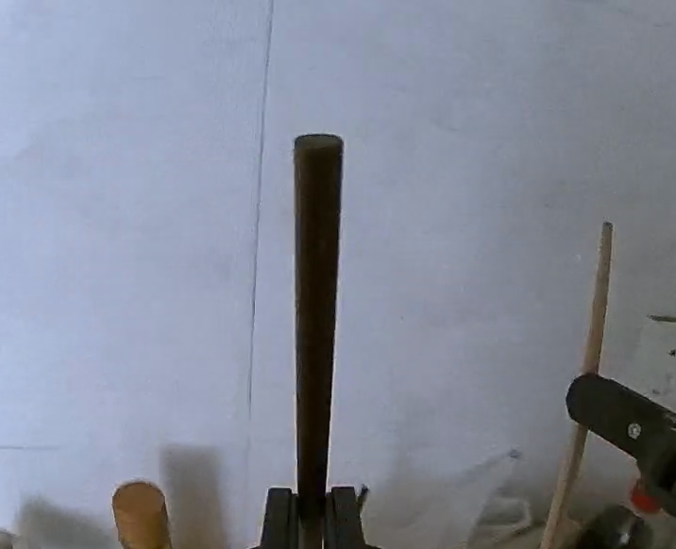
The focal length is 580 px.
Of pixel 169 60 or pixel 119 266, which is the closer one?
pixel 169 60

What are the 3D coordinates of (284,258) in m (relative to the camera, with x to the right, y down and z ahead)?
(-0.027, -0.008, 0.292)

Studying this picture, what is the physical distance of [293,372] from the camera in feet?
1.077

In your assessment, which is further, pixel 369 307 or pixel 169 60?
pixel 369 307

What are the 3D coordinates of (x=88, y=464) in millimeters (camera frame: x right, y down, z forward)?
(-164, 122, 339)

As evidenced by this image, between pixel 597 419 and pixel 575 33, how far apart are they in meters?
0.186

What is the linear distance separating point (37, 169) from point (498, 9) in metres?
0.228

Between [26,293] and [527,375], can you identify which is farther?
[527,375]

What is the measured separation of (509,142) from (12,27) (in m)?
0.241

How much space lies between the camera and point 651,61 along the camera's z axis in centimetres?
26.5

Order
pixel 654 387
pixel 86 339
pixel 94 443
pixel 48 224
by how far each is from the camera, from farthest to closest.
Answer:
1. pixel 654 387
2. pixel 94 443
3. pixel 86 339
4. pixel 48 224

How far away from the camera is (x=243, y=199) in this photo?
0.273 metres

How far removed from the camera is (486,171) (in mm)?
285

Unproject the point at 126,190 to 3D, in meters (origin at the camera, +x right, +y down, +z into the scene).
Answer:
(-0.099, -0.042, 0.260)

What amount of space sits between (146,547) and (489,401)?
0.236 metres

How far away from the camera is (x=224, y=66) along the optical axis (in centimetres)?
24.0

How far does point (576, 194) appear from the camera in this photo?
300 millimetres

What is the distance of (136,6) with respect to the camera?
0.719ft

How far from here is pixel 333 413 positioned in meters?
0.348

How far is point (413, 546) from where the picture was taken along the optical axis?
38.9 centimetres

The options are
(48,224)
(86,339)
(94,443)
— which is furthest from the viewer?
(94,443)

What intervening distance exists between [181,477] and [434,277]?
0.688ft

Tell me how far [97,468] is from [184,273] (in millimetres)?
161
